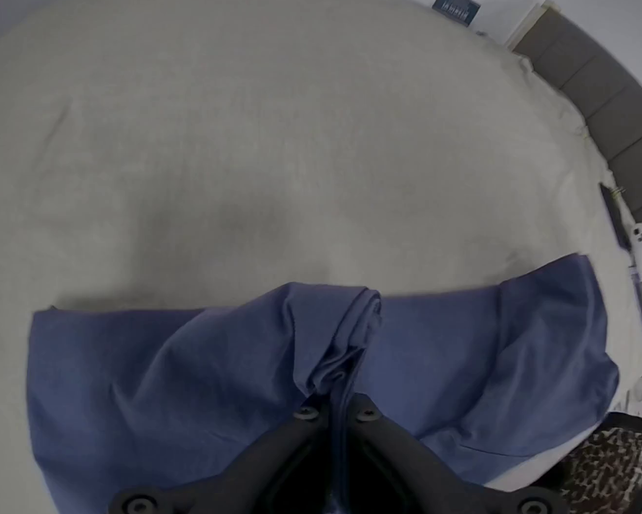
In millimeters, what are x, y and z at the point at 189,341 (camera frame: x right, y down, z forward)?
(-63, 39, 118)

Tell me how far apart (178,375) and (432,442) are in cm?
14.9

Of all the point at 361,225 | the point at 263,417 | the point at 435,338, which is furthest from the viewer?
the point at 361,225

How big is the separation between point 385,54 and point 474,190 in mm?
238

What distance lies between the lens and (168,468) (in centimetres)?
9.9

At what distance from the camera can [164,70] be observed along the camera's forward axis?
207 millimetres

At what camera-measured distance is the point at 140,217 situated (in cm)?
15.2

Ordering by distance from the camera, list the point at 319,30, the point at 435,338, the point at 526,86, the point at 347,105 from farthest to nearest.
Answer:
the point at 526,86 → the point at 319,30 → the point at 347,105 → the point at 435,338

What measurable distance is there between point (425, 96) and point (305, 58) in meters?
0.15

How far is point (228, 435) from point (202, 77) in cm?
28.1

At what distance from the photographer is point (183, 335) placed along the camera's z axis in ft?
0.39

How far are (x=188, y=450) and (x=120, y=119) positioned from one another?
242mm

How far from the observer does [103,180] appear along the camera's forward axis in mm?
153

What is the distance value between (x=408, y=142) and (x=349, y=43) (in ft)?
0.65

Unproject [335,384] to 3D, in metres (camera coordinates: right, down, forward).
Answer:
(0.006, 0.053, 0.107)

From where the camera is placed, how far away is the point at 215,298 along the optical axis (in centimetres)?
14.6

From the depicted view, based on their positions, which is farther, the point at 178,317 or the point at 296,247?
the point at 296,247

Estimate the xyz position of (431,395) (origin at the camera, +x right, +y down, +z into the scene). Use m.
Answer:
(0.068, 0.086, 0.149)

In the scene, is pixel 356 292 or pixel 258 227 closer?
pixel 356 292

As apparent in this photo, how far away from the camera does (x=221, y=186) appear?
175mm

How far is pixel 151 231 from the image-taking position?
151 mm

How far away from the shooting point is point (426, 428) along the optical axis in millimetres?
141

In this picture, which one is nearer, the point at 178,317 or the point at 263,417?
the point at 263,417
